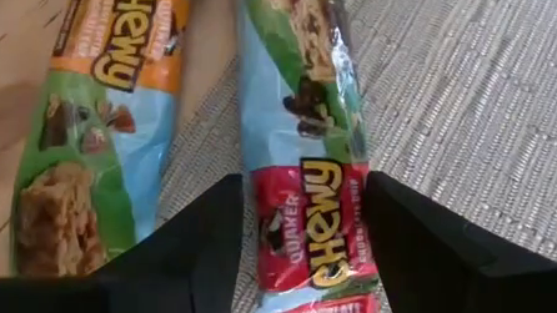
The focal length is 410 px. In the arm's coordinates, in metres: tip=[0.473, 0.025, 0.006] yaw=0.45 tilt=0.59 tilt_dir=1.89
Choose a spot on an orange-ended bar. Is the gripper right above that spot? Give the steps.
Orange-ended bar: pixel (103, 106)
Where the gripper would land: (304, 187)
Error right in the image ≈ -0.054 m
Error up in the image ≈ 0.020 m
Image right, in the arm's axes = (cos(yaw), sin(yaw)) = (cos(0.45), sin(0.45)) = (0.900, 0.435)
Image up, in the arm's axes = (-sin(yaw), cos(yaw)) = (-0.435, 0.900)
Move = error right · image right + error up · image up = -0.054 · (0.900, 0.435) + 0.020 · (-0.435, 0.900) = (-0.057, -0.005) m
New position = tip + move = (0.473, 0.025) + (-0.057, -0.005) = (0.416, 0.020) m
Length of the move = √((-0.057)² + (-0.005)²) = 0.057 m
Lined up (within 0.02 m)? 0.057 ≥ 0.02, so no
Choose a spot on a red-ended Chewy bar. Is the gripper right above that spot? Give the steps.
Red-ended Chewy bar: pixel (299, 106)
Where the gripper would land: (304, 187)
Error right in the image ≈ -0.002 m
Error up in the image ≈ 0.022 m
Image right, in the arm's axes = (cos(yaw), sin(yaw)) = (cos(0.45), sin(0.45)) = (0.900, 0.435)
Image up, in the arm's axes = (-sin(yaw), cos(yaw)) = (-0.435, 0.900)
Move = error right · image right + error up · image up = -0.002 · (0.900, 0.435) + 0.022 · (-0.435, 0.900) = (-0.011, 0.019) m
New position = tip + move = (0.473, 0.025) + (-0.011, 0.019) = (0.462, 0.044) m
Length of the move = √((-0.011)² + 0.019²) = 0.022 m
Lined up (within 0.02 m)? 0.022 ≥ 0.02, so no
